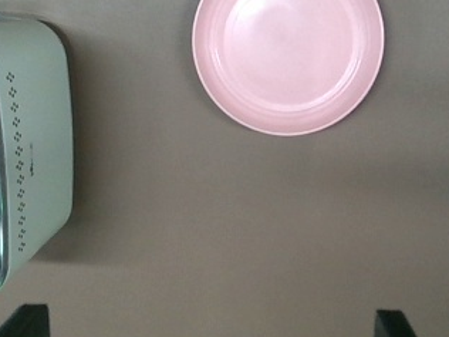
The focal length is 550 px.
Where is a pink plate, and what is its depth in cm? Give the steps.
Position in the image: (287, 39)
Endpoints: (192, 39), (384, 39)
Span in pixels = 384 - 192 = 192 px
True span ≈ 20.1 cm
Depth = focal length × true span / span in pixels = 550 × 20.1 / 192 = 57.6 cm
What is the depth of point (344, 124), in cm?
60.6
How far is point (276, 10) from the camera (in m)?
0.58
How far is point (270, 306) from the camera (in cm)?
65.8
